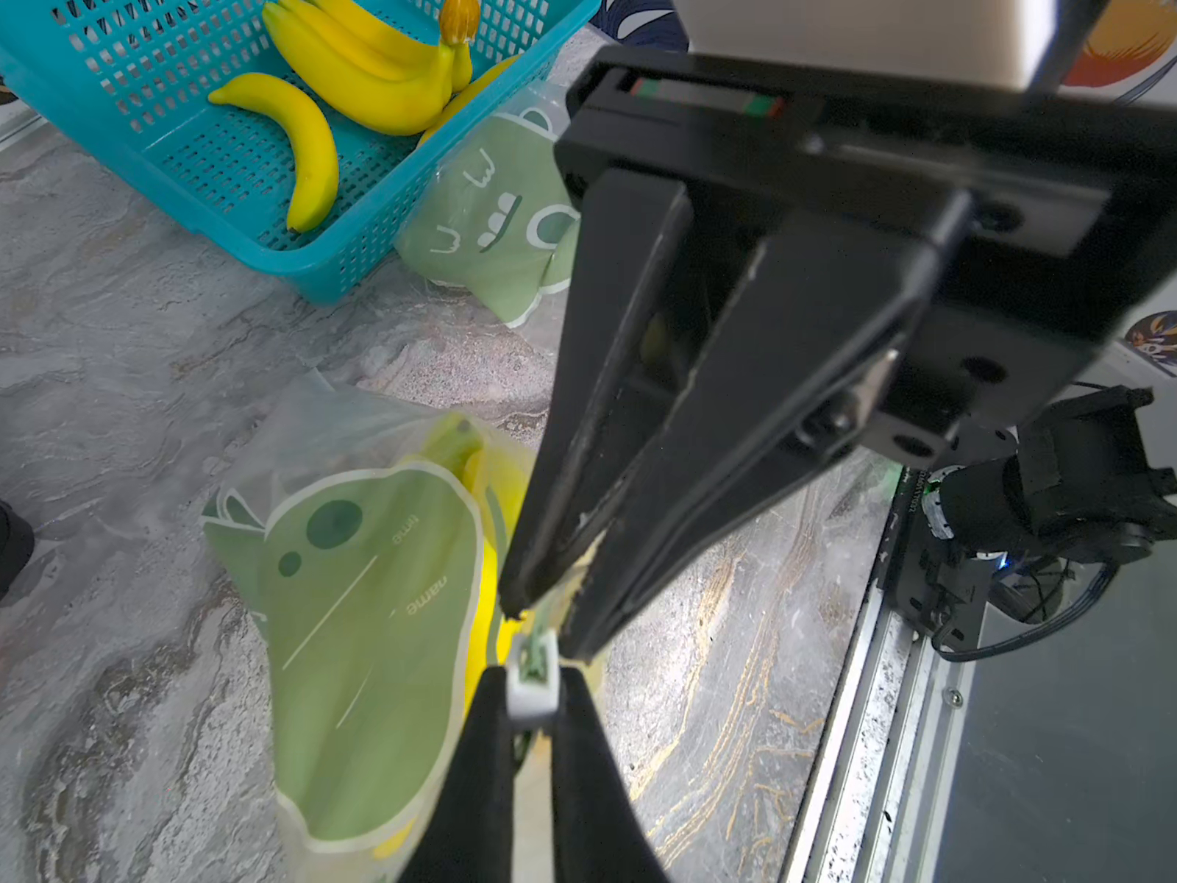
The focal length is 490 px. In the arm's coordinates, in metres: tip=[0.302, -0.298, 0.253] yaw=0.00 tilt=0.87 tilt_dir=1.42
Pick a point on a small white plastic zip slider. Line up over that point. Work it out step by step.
Small white plastic zip slider: at (533, 679)
Where the gripper would land: (537, 697)
Error right in the picture ~ -0.003 m
Error up in the picture ~ 0.003 m
Picture right, in the arm's axes = (cos(yaw), sin(yaw)) = (cos(0.00), sin(0.00)) = (1.000, 0.000)
Picture up, in the arm's axes = (-sin(yaw), cos(yaw)) = (0.000, 1.000)
Move = error right * picture right + error up * picture up = -0.003 * (1.000, 0.000) + 0.003 * (0.000, 1.000) = (-0.003, 0.003) m
Goal = tip + move = (0.302, -0.298) + (-0.003, 0.003) = (0.299, -0.295) m
Length of the move = sqrt((-0.003)**2 + 0.003**2) = 0.004 m
Lined up already (within 0.02 m)? 0.004 < 0.02, so yes
